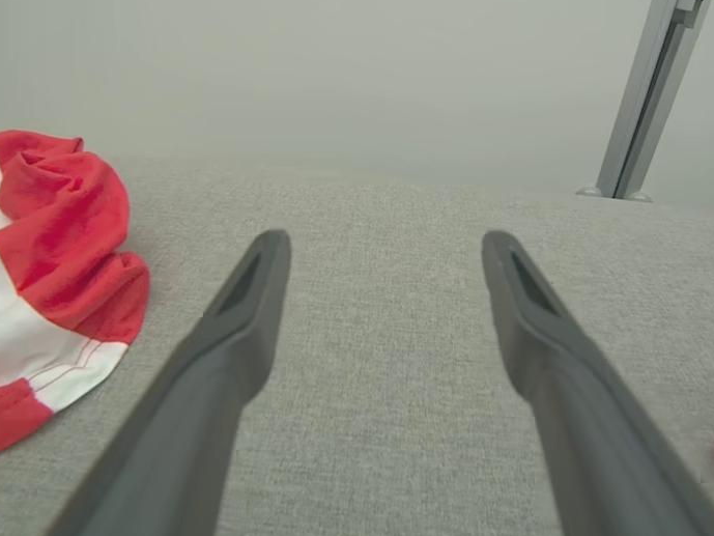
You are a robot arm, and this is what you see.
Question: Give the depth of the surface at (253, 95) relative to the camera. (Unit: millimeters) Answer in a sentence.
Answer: Measured from the camera, the surface at (253, 95) is 699 mm away.

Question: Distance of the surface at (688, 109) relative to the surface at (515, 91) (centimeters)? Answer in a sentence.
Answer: distance from the surface at (515, 91) to the surface at (688, 109) is roughly 22.9 cm

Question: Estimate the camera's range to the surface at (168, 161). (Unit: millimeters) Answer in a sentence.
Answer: Looking through the camera, the surface at (168, 161) is about 452 mm away.

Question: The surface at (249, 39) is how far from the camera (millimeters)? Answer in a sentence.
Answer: Measured from the camera, the surface at (249, 39) is 654 mm away.

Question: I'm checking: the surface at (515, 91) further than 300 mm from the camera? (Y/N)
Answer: Y.

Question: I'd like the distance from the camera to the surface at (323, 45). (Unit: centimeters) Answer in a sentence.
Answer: The z-distance from the camera to the surface at (323, 45) is 64.1 cm.

